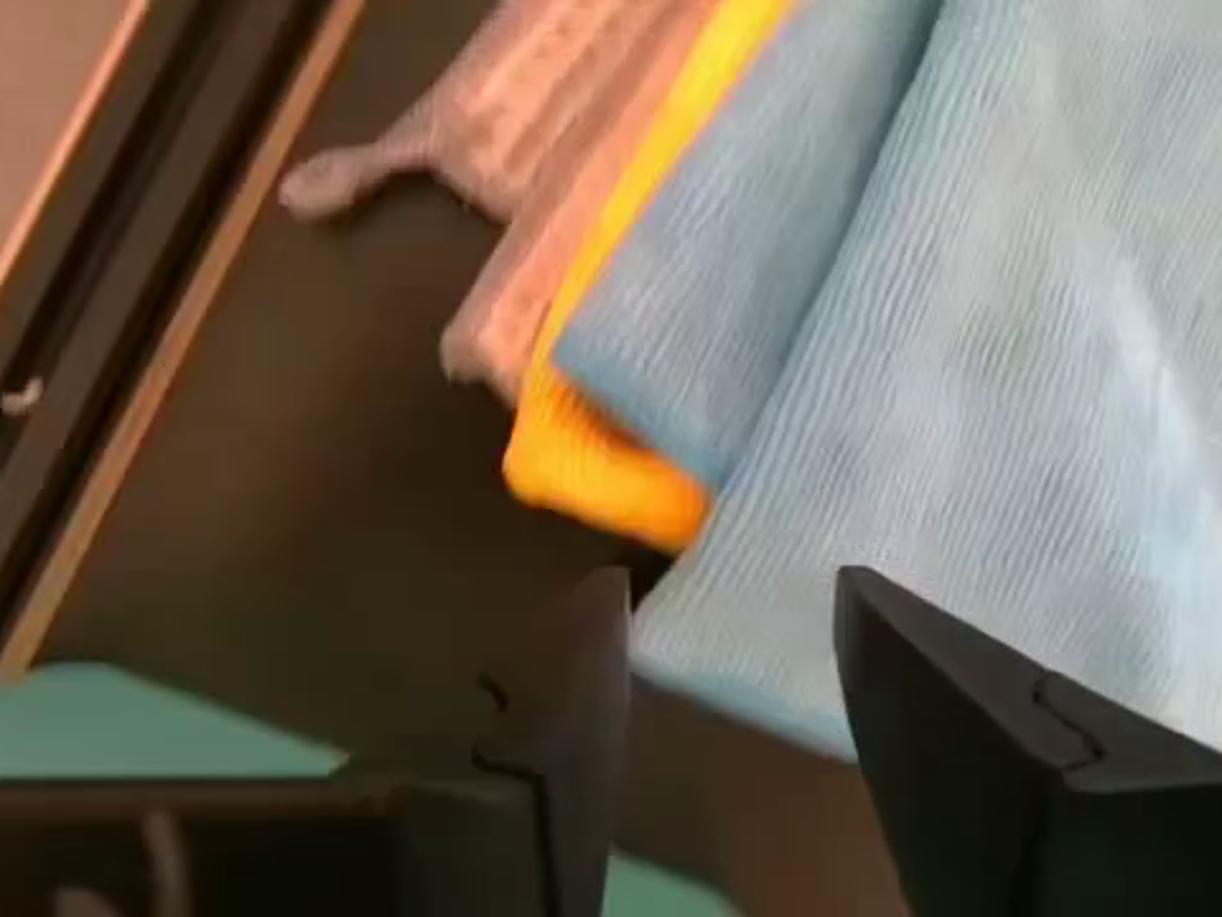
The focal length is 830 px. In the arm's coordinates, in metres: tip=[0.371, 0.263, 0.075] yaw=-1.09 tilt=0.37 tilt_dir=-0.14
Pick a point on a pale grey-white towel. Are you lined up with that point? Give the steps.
Pale grey-white towel: at (719, 281)
Where the gripper would land: (678, 569)
Error right in the picture ~ 0.006 m
Error up in the picture ~ 0.048 m
Picture right, in the arm's axes = (cos(yaw), sin(yaw)) = (cos(-1.09), sin(-1.09)) = (0.462, -0.887)
Picture up, in the arm's axes = (-sin(yaw), cos(yaw)) = (0.887, 0.462)
Move = error right * picture right + error up * picture up = 0.006 * (0.462, -0.887) + 0.048 * (0.887, 0.462) = (0.045, 0.017) m
New position = tip + move = (0.371, 0.263) + (0.045, 0.017) = (0.416, 0.280) m
Distance to move = sqrt(0.045**2 + 0.017**2) = 0.048 m
Lined up (within 0.02 m)? 0.048 >= 0.02, so no
